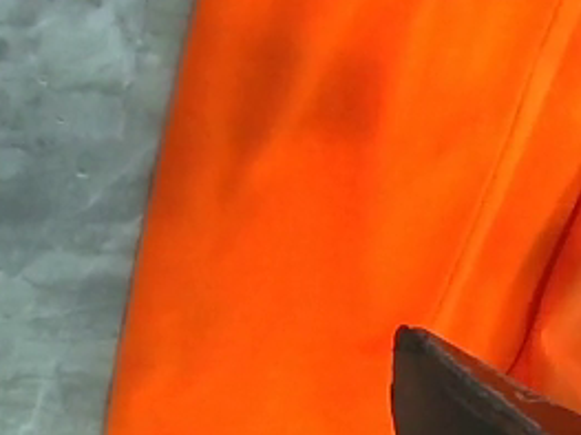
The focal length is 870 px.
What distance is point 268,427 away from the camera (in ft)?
0.868

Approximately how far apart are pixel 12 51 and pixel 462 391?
4.94 inches

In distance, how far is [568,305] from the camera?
288 mm

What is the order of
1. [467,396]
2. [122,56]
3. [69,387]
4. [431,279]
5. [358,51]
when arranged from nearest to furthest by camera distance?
[467,396] < [122,56] < [358,51] < [69,387] < [431,279]

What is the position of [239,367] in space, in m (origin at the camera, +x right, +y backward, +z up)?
(-0.015, -0.251, -0.044)

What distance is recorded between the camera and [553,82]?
0.819 ft

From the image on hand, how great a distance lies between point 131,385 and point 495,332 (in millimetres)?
121

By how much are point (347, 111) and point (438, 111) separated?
0.087ft

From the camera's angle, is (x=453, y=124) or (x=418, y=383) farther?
(x=453, y=124)

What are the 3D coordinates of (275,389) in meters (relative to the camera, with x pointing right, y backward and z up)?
(-0.005, -0.259, -0.052)

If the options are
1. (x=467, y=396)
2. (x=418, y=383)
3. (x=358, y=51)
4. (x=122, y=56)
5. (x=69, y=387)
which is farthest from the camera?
(x=69, y=387)

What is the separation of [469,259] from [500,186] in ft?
0.077

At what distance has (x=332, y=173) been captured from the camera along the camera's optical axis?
0.234 metres

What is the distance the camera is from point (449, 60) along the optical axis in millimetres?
230

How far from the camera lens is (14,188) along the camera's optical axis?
0.669 ft

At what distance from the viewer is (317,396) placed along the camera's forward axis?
0.872ft

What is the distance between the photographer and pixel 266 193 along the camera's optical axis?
22.9 cm

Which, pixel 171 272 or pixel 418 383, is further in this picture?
pixel 171 272

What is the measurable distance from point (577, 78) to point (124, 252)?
134 mm

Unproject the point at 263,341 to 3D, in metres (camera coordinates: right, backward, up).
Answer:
(-0.008, -0.251, -0.036)

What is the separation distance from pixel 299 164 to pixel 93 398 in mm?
91

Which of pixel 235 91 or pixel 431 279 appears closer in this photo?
pixel 235 91

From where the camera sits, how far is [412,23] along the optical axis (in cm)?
22.0
